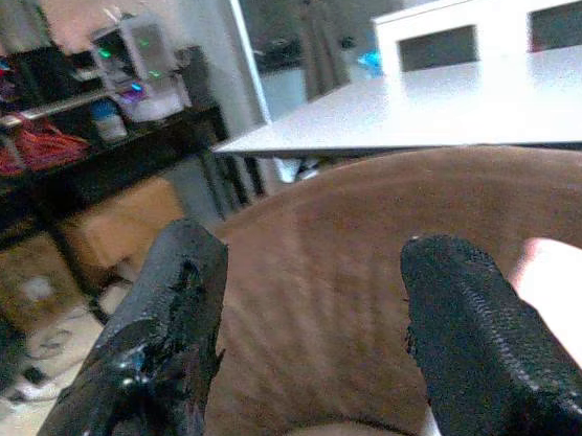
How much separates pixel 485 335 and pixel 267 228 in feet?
1.760

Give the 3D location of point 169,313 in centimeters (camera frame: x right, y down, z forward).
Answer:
(-1.9, 1.5, 6.6)

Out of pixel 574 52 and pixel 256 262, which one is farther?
pixel 574 52

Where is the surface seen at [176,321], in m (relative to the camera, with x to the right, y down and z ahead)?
(-0.018, 0.016, 0.066)

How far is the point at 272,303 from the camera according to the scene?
578 mm

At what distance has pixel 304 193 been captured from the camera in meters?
0.602

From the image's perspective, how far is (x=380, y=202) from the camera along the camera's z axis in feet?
1.766

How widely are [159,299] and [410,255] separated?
59 mm

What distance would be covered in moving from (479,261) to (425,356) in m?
0.021

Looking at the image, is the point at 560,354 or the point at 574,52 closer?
the point at 560,354

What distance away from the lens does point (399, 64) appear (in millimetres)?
1316

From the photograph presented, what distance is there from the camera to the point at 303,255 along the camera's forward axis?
0.574 m

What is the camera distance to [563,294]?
346mm

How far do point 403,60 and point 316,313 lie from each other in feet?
3.291

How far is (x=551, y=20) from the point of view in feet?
3.358

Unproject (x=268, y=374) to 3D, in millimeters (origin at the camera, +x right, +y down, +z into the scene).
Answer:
(-30, 213, 586)

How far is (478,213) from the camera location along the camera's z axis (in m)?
0.469

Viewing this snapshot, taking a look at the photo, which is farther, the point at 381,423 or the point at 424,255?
the point at 381,423

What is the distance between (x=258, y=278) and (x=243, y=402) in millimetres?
169

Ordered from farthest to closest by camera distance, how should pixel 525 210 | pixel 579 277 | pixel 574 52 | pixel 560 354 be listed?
pixel 574 52
pixel 525 210
pixel 579 277
pixel 560 354

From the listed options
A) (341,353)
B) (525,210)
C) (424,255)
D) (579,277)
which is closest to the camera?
(424,255)

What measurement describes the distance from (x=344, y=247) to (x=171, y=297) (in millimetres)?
492

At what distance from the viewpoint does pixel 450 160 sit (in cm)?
51.8
